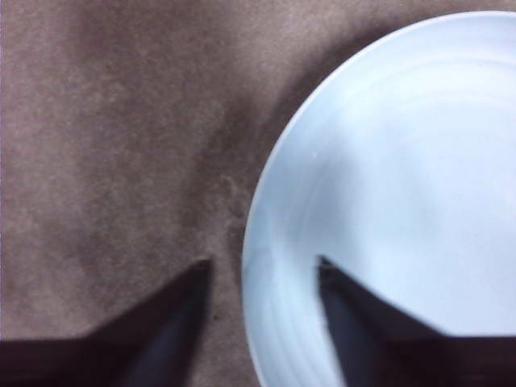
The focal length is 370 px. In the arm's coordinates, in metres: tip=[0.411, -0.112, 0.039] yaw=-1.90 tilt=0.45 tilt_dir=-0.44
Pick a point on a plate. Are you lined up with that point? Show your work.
Plate: at (388, 179)
Where the gripper would land: (261, 263)
Gap right in the picture ~ 0.056 m
Gap up in the picture ~ 0.035 m
Picture right, in the arm's axes = (cos(yaw), sin(yaw)) = (cos(-1.90), sin(-1.90)) = (-0.323, -0.946)
Picture up, in the arm's axes = (-sin(yaw), cos(yaw)) = (0.946, -0.323)
Move = gap right * picture right + gap up * picture up = 0.056 * (-0.323, -0.946) + 0.035 * (0.946, -0.323) = (0.015, -0.064) m
Target = tip + move = (0.411, -0.112) + (0.015, -0.064) = (0.426, -0.176) m
Length of the move = sqrt(0.015**2 + (-0.064)**2) = 0.066 m
Lined up (within 0.02 m)? 0.066 >= 0.02, so no
